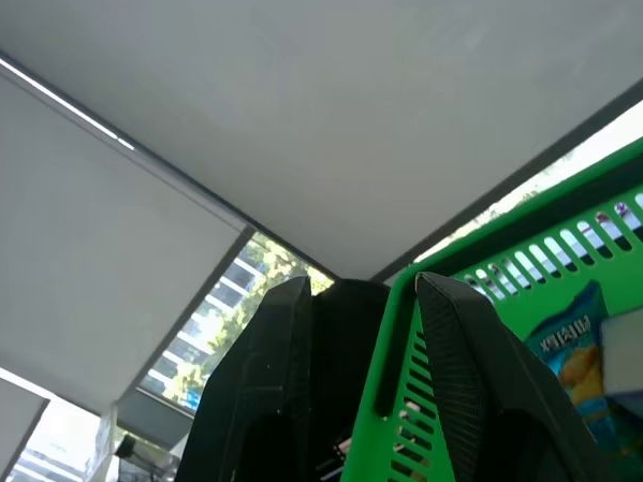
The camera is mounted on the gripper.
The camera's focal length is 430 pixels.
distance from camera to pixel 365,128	64.6 centimeters
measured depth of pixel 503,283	32.2 centimeters
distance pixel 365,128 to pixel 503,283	39.0 centimeters
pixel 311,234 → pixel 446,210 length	28.0 centimeters
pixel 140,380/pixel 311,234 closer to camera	pixel 311,234
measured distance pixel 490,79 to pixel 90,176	80.6 centimeters
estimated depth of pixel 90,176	91.0 centimeters
